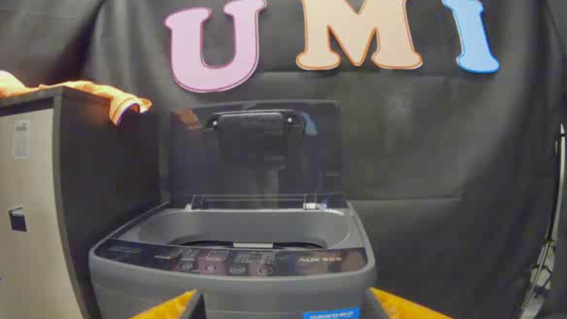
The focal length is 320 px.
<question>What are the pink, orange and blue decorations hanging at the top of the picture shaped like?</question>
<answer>They are shaped like letters of the alphabet.</answer>
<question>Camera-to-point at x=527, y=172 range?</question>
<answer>Depth: 72.6 cm.</answer>
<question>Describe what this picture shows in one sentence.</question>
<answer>A grey top-loading washing machine stands in front of a dark curtain hung with colourful decorations, with a cabinet to its left and yellow-tipped gripper fingers at the bottom edge.</answer>
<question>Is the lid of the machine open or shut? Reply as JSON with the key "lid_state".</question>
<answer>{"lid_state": "open"}</answer>
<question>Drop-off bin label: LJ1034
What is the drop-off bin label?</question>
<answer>The drop-off bin label is LJ1034.</answer>
